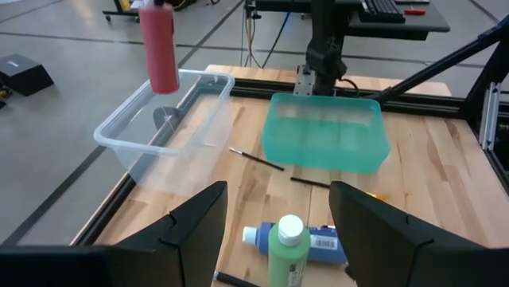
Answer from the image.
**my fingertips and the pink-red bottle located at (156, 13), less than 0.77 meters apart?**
yes

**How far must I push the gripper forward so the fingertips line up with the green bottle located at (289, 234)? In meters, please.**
0.128 meters

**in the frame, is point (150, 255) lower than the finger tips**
yes

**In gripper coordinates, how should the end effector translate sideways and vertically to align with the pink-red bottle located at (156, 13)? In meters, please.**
0.155 meters to the left, then 0.109 meters up

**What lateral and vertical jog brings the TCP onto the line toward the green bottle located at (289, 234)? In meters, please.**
0.024 meters to the right, then 0.126 meters down

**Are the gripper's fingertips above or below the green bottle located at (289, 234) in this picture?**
above

